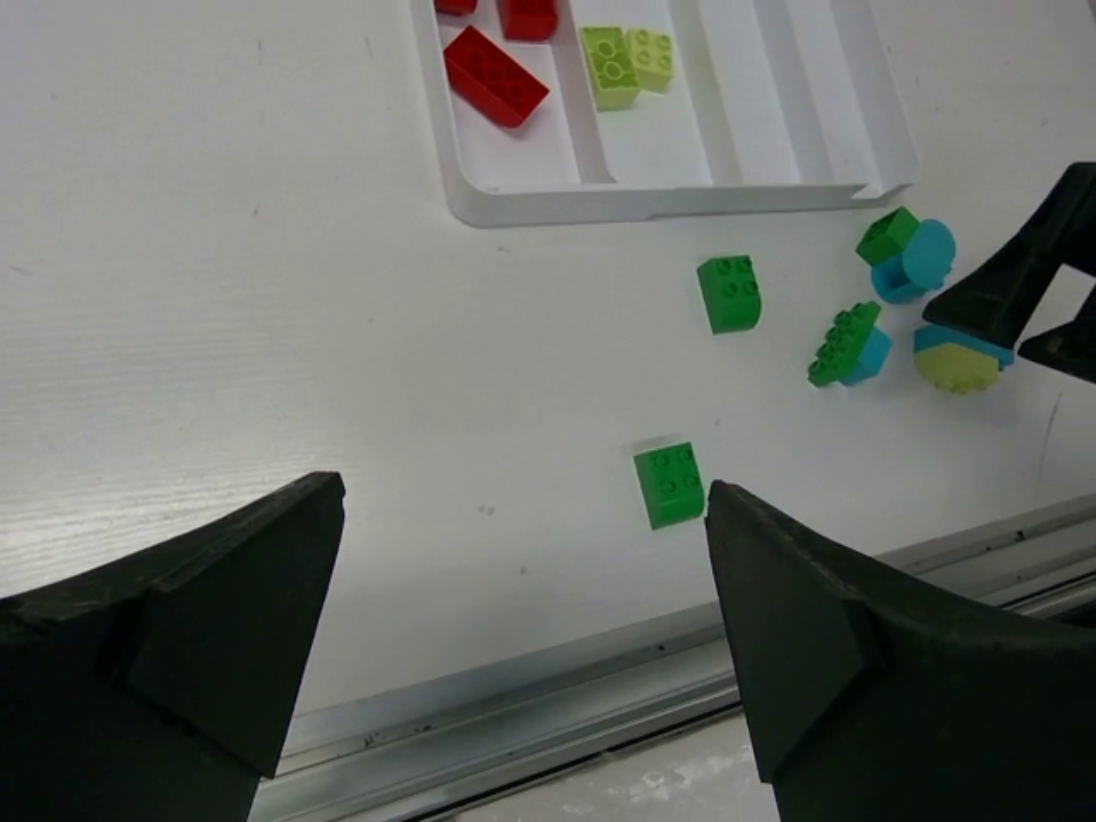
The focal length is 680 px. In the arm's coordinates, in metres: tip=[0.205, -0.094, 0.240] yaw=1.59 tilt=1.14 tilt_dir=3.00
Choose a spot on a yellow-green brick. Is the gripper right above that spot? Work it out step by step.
Yellow-green brick: at (613, 81)
Where the gripper would land: (400, 542)
Gap right in the image ≈ 0.117 m
Gap up in the image ≈ 0.299 m
Image right, in the arm's axes = (cos(yaw), sin(yaw)) = (cos(1.59), sin(1.59)) = (-0.019, 1.000)
Image up, in the arm's axes = (-sin(yaw), cos(yaw)) = (-1.000, -0.019)
Move = gap right * image right + gap up * image up = 0.117 * (-0.019, 1.000) + 0.299 * (-1.000, -0.019) = (-0.301, 0.111) m
New position = tip + move = (0.205, -0.094) + (-0.301, 0.111) = (-0.096, 0.017) m
Length of the move = sqrt((-0.301)^2 + 0.111^2) = 0.321 m
Lined up (within 0.02 m)? 0.321 >= 0.02, so no
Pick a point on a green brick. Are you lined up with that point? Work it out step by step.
Green brick: at (668, 471)
Where the gripper would land: (400, 542)
Gap right in the image ≈ 0.155 m
Gap up in the image ≈ 0.045 m
Image right, in the arm's axes = (cos(yaw), sin(yaw)) = (cos(1.59), sin(1.59)) = (-0.019, 1.000)
Image up, in the arm's axes = (-sin(yaw), cos(yaw)) = (-1.000, -0.019)
Move = gap right * image right + gap up * image up = 0.155 * (-0.019, 1.000) + 0.045 * (-1.000, -0.019) = (-0.048, 0.154) m
New position = tip + move = (0.205, -0.094) + (-0.048, 0.154) = (0.157, 0.060) m
Length of the move = sqrt((-0.048)^2 + 0.154^2) = 0.161 m
Lined up (within 0.02 m)? 0.161 >= 0.02, so no
